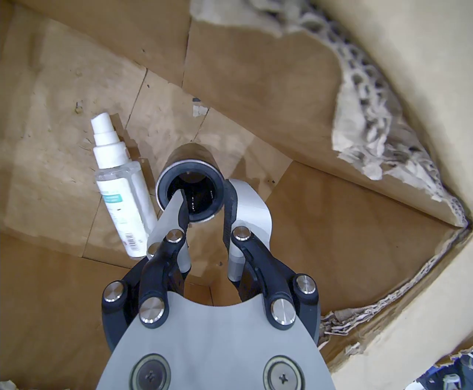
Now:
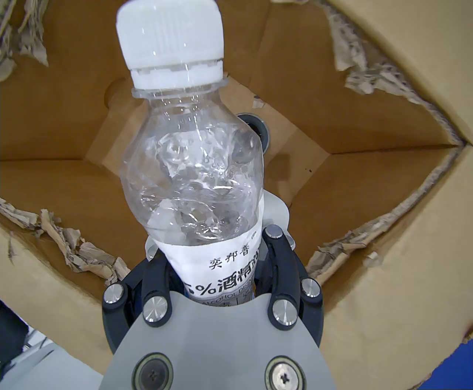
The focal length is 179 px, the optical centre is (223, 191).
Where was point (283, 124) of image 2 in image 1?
[237, 132]
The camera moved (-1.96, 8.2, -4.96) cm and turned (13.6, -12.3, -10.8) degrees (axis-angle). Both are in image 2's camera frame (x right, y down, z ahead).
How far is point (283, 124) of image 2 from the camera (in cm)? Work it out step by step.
Same point in image 1: (237, 132)
Lens distortion: small
Without the rotation = (237, 132) rotated by (-13.6, 12.3, 10.8) degrees = (282, 182)
Shift in y = 182 - 124 = 58 px
Pixels from centre = 182 - 191 = -9 px
Depth = (focal length * move down - pixels from centre * move ahead) / shift = (179 * 8.2 - (-9) * (-4.96)) / 58 = (1467.8 - 44.64) / 58 = 1423.16 / 58 = 24.5 cm
